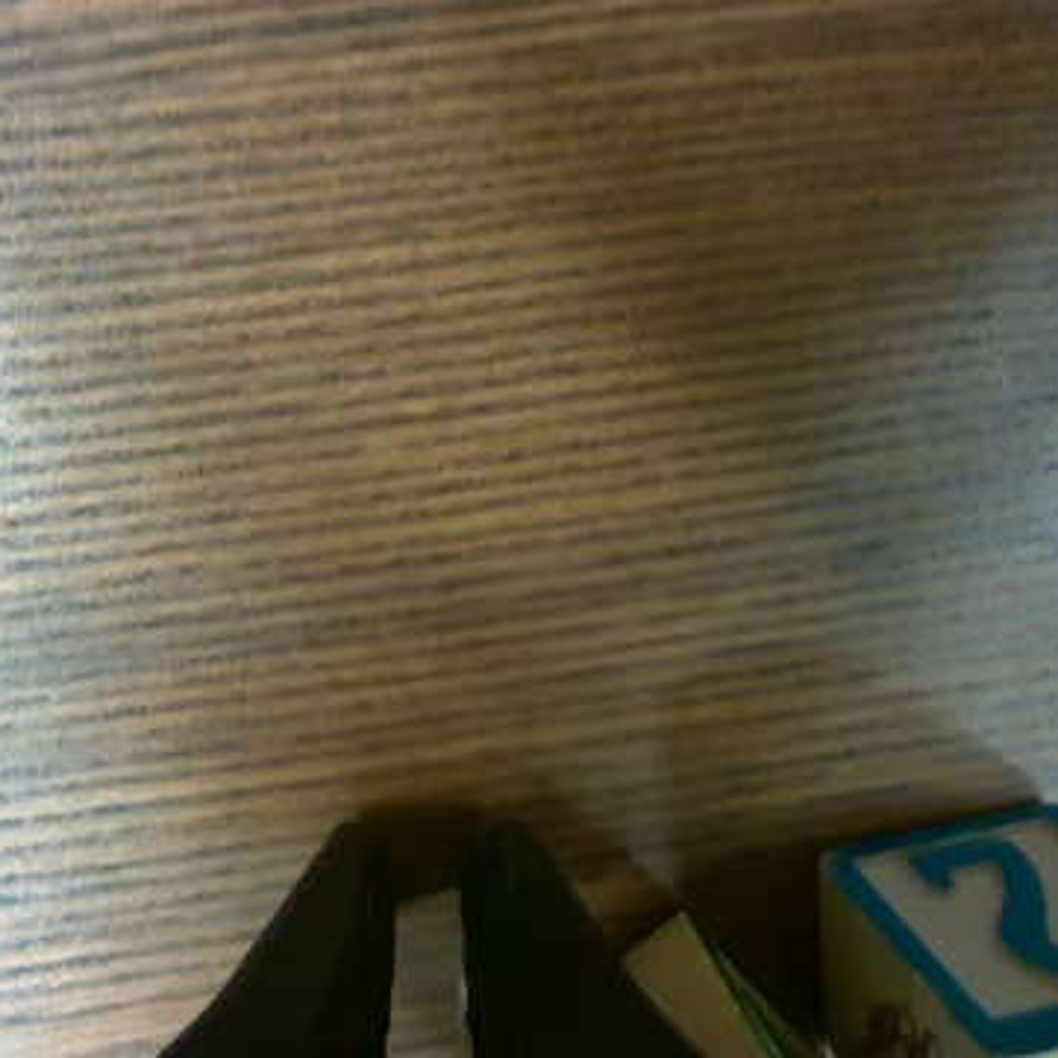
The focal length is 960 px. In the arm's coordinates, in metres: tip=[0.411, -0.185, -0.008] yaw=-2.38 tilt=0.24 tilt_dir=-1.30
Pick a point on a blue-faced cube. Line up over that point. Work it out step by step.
Blue-faced cube: pixel (1015, 938)
Where the gripper would land: (429, 853)
Error right in the picture ~ 0.053 m
Error up in the picture ~ -0.002 m
Picture right, in the arm's axes = (cos(yaw), sin(yaw)) = (cos(-2.38), sin(-2.38)) = (-0.724, -0.690)
Picture up, in the arm's axes = (-sin(yaw), cos(yaw)) = (0.690, -0.724)
Move = error right * picture right + error up * picture up = 0.053 * (-0.724, -0.690) + (-0.002) * (0.690, -0.724) = (-0.040, -0.035) m
New position = tip + move = (0.411, -0.185) + (-0.040, -0.035) = (0.371, -0.220) m
Distance to move = sqrt((-0.040)**2 + (-0.035)**2) = 0.053 m
Lined up already (within 0.02 m)? 0.053 >= 0.02, so no
